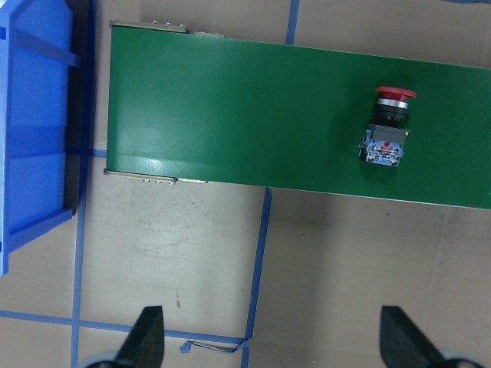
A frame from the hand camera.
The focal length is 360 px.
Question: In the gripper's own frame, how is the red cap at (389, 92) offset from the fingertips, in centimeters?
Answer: The gripper should go 13.0 centimeters to the right, 12.8 centimeters up and 21.8 centimeters forward.

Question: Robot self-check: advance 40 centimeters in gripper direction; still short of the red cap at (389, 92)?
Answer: No

